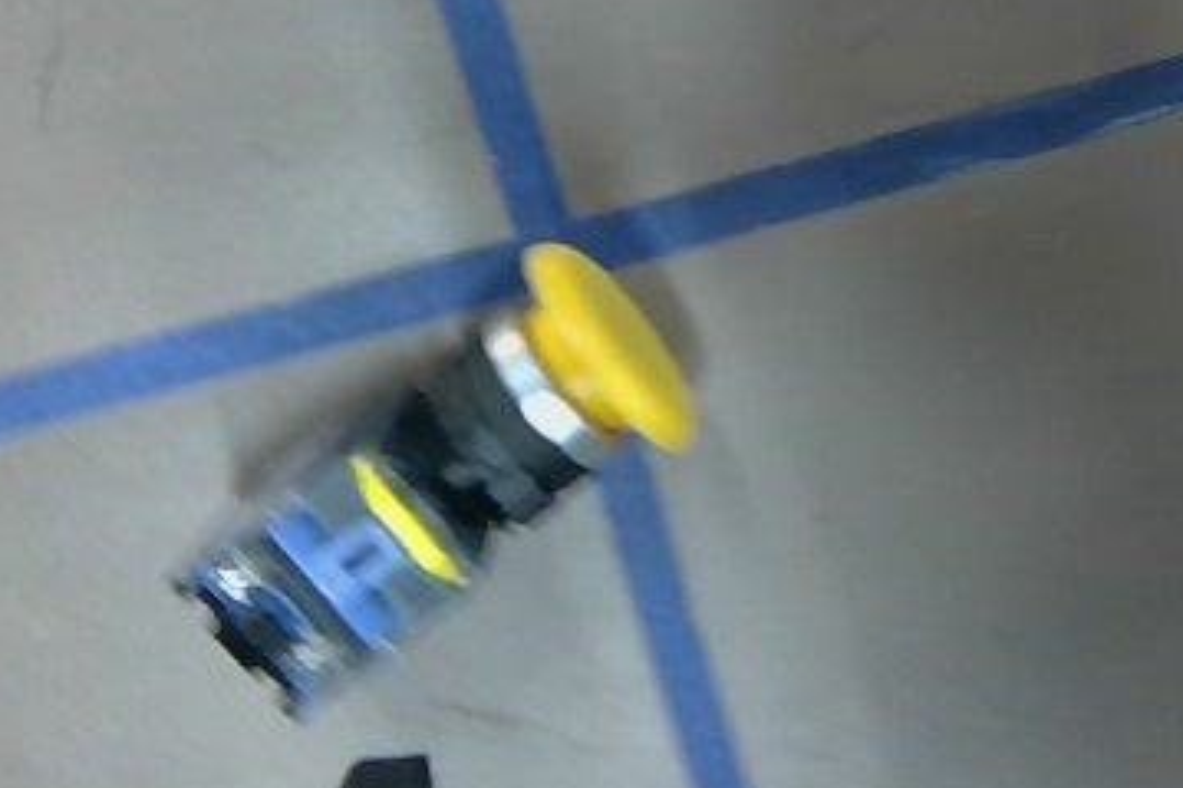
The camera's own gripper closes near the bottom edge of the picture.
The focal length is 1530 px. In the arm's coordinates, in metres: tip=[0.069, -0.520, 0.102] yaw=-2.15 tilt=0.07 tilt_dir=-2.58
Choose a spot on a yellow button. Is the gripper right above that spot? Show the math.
Yellow button: at (598, 344)
Where the gripper would land: (804, 475)
Error right in the image ~ -0.033 m
Error up in the image ~ 0.032 m
Image right, in the arm's axes = (cos(yaw), sin(yaw)) = (cos(-2.15), sin(-2.15)) = (-0.547, -0.837)
Image up, in the arm's axes = (-sin(yaw), cos(yaw)) = (0.837, -0.547)
Move = error right * image right + error up * image up = -0.033 * (-0.547, -0.837) + 0.032 * (0.837, -0.547) = (0.045, 0.010) m
Goal = tip + move = (0.069, -0.520) + (0.045, 0.010) = (0.114, -0.510) m
Distance to move = sqrt(0.045**2 + 0.010**2) = 0.046 m
Lined up (within 0.02 m)? 0.046 >= 0.02, so no
